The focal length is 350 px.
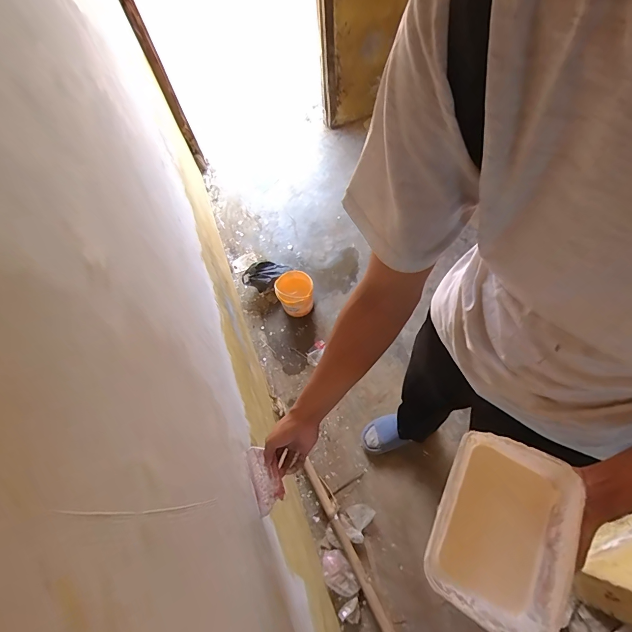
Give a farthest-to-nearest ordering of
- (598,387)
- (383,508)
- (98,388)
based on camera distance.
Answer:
1. (383,508)
2. (598,387)
3. (98,388)

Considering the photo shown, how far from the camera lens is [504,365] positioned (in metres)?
0.433

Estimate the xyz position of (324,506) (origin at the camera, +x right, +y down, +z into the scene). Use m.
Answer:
(0.028, 0.660, 1.216)

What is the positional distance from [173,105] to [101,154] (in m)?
1.145

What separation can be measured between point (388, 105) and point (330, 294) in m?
1.313

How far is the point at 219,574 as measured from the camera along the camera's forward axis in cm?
41.8

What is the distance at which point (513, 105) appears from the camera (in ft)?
0.683

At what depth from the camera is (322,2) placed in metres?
1.615

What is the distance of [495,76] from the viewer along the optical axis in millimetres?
202

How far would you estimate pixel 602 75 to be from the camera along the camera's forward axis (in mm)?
166

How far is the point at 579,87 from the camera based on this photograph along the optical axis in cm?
17.7

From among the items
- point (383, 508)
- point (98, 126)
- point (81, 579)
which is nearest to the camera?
point (81, 579)

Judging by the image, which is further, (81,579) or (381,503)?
(381,503)

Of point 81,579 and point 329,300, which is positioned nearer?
point 81,579

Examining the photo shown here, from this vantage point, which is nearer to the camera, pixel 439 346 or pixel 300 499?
pixel 439 346

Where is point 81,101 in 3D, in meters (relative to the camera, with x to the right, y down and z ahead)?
(-0.356, -0.326, 0.535)

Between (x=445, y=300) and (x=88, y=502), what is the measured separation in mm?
500

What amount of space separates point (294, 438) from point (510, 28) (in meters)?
0.565

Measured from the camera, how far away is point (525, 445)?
1.261 feet

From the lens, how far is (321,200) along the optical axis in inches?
71.75

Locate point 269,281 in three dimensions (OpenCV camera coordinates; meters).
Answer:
(-0.204, -0.151, 1.531)

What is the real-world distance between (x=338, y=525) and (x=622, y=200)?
1253mm

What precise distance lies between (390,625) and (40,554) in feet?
4.103
